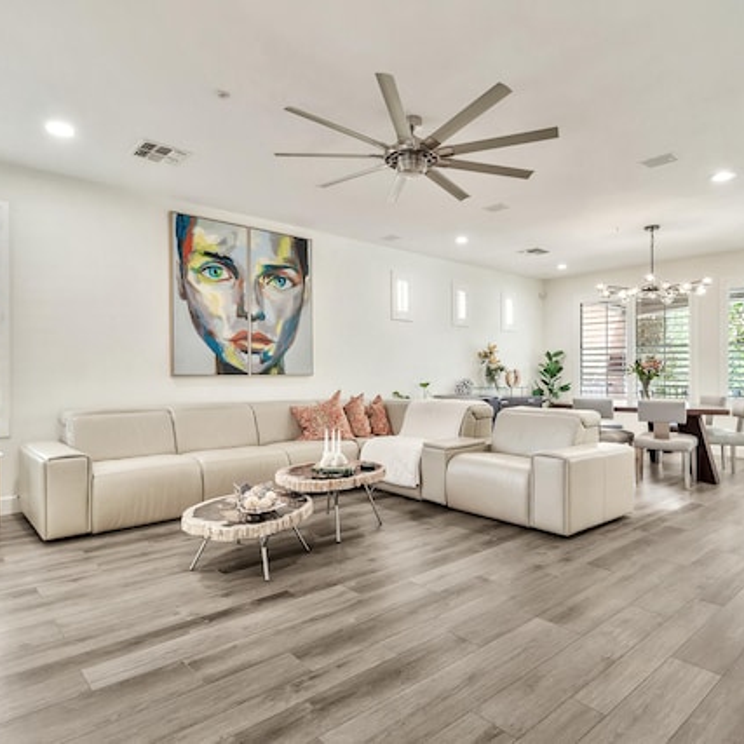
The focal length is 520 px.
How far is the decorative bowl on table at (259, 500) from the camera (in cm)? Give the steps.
Opposite edges: (234, 503), (285, 503)
Real size ≈ 30.5 cm
Apparent size = 285 − 234 = 51 px
Depth = focal length × real size / apparent size = 520 × 30.5 / 51 = 311.0 cm
